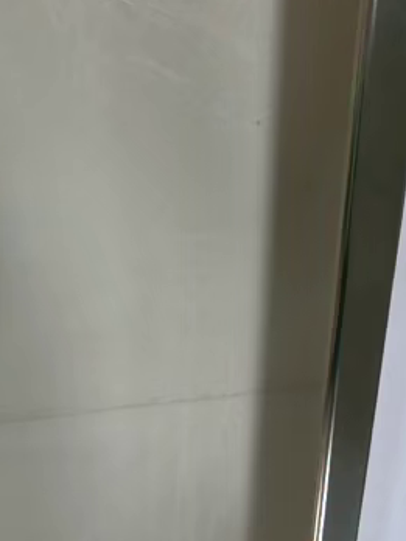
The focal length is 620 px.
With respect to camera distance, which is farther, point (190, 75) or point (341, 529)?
point (341, 529)

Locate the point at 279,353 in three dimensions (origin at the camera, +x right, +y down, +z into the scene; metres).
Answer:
(0.020, 0.022, 0.156)

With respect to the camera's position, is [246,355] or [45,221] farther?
[246,355]

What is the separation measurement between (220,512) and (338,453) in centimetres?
4.3

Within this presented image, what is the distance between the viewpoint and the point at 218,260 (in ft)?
0.48

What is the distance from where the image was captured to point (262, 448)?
0.16 meters

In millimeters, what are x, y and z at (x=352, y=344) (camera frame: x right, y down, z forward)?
(34, 17, 138)

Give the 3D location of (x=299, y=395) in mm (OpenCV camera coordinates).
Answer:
(26, 34, 161)

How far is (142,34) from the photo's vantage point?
5.06 inches

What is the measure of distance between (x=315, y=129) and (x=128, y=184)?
0.144 feet

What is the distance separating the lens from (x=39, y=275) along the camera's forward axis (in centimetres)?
13.7

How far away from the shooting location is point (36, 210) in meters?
0.13

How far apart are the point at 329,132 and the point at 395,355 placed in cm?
6.3

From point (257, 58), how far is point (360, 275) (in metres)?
0.05

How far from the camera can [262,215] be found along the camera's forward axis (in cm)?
14.5

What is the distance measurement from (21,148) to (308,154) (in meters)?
0.06

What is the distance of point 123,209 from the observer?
137 millimetres

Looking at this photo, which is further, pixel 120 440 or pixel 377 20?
pixel 120 440

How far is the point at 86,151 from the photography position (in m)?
0.13

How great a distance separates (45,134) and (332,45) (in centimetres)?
6.4

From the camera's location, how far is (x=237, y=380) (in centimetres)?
15.6
